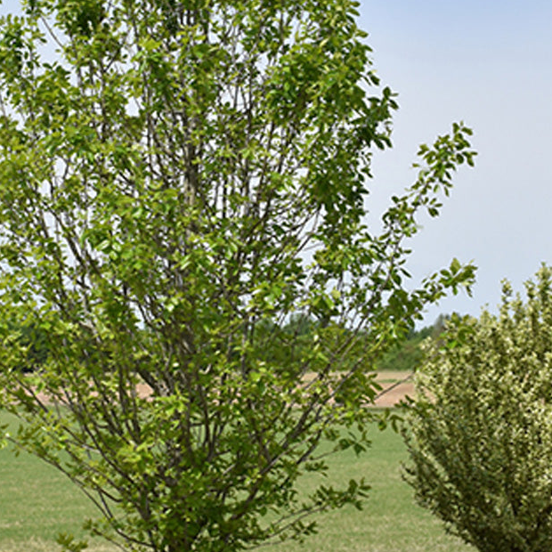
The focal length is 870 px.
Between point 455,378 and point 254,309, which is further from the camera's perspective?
point 455,378

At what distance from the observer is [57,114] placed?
6877mm

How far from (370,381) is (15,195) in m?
3.10

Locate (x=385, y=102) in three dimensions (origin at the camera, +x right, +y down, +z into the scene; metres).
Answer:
(0.89, -1.41, 7.06)

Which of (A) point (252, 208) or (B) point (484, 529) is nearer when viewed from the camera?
(A) point (252, 208)

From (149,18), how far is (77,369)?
2.86 metres

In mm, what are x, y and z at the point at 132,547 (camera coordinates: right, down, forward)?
(-1166, 2184, 7133)

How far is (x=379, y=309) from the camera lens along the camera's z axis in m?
6.97

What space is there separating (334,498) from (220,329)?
71.7 inches

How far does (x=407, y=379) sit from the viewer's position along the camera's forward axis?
293 inches

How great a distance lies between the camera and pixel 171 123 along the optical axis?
6955mm

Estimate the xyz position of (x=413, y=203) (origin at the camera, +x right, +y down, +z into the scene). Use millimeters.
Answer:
(1098, -585, 7041)

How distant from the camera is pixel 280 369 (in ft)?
22.4

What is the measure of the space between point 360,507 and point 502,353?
272 cm

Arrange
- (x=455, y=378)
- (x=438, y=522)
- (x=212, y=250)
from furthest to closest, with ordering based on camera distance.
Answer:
(x=438, y=522) > (x=455, y=378) > (x=212, y=250)

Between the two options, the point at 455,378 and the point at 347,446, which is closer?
the point at 347,446

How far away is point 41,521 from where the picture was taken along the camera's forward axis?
1385 cm

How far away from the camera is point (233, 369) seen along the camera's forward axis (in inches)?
269

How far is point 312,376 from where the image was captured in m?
7.62

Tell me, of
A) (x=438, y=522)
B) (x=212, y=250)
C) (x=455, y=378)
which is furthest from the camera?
(x=438, y=522)

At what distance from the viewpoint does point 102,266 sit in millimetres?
6566

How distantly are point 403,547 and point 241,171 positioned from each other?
700 cm

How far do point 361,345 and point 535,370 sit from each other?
2684mm
